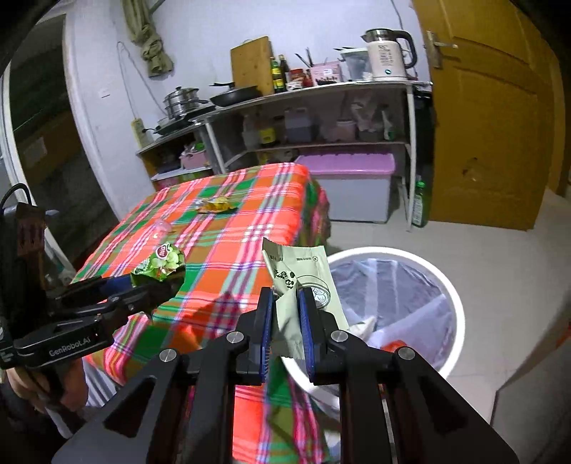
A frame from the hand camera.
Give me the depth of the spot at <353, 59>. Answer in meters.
0.747m
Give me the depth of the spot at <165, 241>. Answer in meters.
0.407m
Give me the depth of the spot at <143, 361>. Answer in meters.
0.192m
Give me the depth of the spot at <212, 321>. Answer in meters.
0.231m
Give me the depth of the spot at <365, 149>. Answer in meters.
1.112m
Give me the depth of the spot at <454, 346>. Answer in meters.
0.168m
